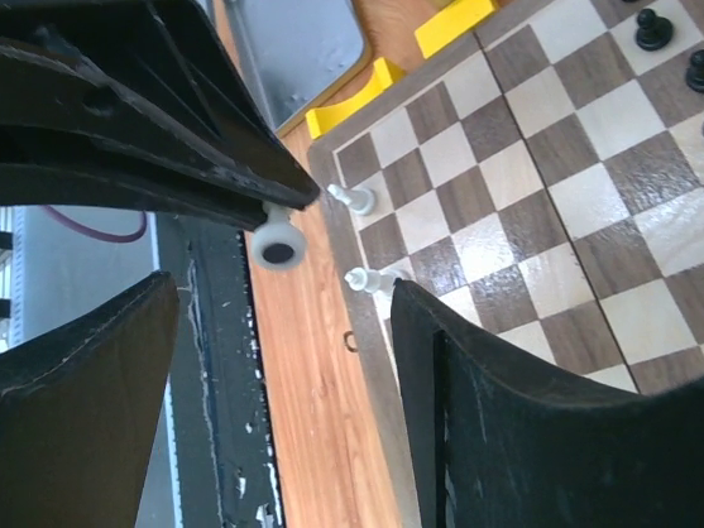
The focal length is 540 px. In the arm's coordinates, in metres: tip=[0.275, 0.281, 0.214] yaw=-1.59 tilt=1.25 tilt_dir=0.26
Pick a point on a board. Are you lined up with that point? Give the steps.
Board: pixel (564, 215)
Going straight down, the gripper lands at: (515, 325)
Offset right in the image ≈ 0.031 m
Offset up in the image ≈ 0.053 m
Image right, in the arm's axes = (cos(yaw), sin(yaw)) = (cos(-1.59), sin(-1.59)) = (-0.019, -1.000)
Image up, in the arm's axes = (-sin(yaw), cos(yaw)) = (1.000, -0.019)
Move = offset right * image right + offset up * image up = 0.031 * (-0.019, -1.000) + 0.053 * (1.000, -0.019) = (0.052, -0.032) m
New position = tip + move = (0.275, 0.281) + (0.052, -0.032) = (0.327, 0.249) m
Distance to move = sqrt(0.052^2 + (-0.032)^2) = 0.061 m
Lined up (within 0.02 m)? 0.061 >= 0.02, so no
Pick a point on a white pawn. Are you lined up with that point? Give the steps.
White pawn: pixel (359, 200)
Going straight down, the gripper lands at: (515, 325)
Offset right in the image ≈ -0.088 m
Offset up in the image ≈ 0.083 m
Image right, in the arm's axes = (cos(yaw), sin(yaw)) = (cos(-1.59), sin(-1.59)) = (-0.019, -1.000)
Image up, in the arm's axes = (-sin(yaw), cos(yaw)) = (1.000, -0.019)
Move = offset right * image right + offset up * image up = -0.088 * (-0.019, -1.000) + 0.083 * (1.000, -0.019) = (0.085, 0.086) m
New position = tip + move = (0.275, 0.281) + (0.085, 0.086) = (0.360, 0.367) m
Distance to move = sqrt(0.085^2 + 0.086^2) = 0.121 m
Lined up (within 0.02 m)? 0.121 >= 0.02, so no
